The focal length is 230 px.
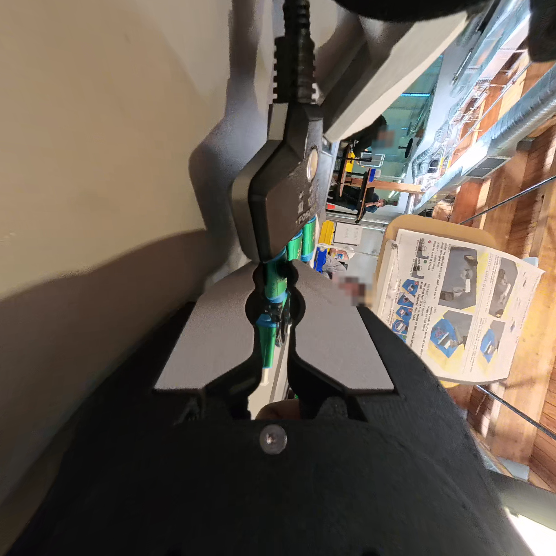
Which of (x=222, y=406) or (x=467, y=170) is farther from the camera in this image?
(x=467, y=170)

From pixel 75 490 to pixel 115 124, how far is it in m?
0.083

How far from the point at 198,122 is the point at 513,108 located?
4675 mm

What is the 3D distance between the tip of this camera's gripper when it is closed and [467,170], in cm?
507.9

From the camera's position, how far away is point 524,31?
3.788m

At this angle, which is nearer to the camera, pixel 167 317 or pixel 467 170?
pixel 167 317

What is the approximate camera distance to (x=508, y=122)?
299.7 cm

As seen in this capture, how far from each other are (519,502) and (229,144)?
78.3 cm

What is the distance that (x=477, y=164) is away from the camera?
3.541 metres

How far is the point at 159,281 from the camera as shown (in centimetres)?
8.7

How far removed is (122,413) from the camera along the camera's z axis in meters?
0.058

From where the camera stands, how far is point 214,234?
117 mm

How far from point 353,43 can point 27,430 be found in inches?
7.93

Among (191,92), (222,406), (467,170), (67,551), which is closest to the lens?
(67,551)

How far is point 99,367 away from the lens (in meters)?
0.071

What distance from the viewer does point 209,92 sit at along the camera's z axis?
0.298 feet

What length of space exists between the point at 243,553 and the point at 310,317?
0.060 meters

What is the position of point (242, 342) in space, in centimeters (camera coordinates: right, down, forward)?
(-1.2, 2.1, 7.7)

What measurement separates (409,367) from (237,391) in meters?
0.052

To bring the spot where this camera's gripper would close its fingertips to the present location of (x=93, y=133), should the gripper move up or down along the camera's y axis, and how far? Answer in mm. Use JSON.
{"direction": "up", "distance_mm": 26}

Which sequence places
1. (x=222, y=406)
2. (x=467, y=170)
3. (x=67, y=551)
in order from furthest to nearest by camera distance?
1. (x=467, y=170)
2. (x=222, y=406)
3. (x=67, y=551)

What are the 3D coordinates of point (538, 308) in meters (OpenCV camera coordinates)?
(2.945, 0.345, 2.637)

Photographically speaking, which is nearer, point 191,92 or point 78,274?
point 78,274

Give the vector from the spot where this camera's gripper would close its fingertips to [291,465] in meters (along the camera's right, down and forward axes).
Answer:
(0.004, 0.045, -0.099)

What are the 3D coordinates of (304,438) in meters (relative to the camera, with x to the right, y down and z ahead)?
(0.006, 0.034, 0.050)

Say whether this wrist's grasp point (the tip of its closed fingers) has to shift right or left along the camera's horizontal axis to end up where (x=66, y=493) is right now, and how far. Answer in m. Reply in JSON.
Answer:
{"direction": "left", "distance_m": 0.040}

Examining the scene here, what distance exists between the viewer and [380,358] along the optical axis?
0.235ft
